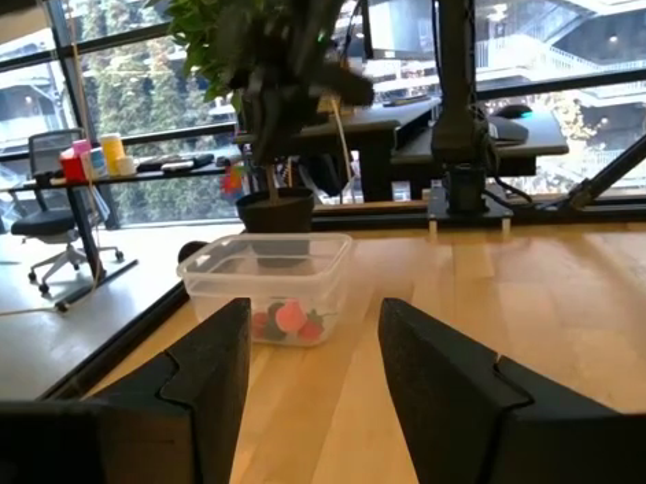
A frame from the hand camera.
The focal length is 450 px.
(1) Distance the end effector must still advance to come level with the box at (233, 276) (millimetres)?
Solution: 304 mm.
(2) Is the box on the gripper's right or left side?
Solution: Left.
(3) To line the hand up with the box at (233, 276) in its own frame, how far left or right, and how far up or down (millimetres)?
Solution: 55 mm to the left / 126 mm down.
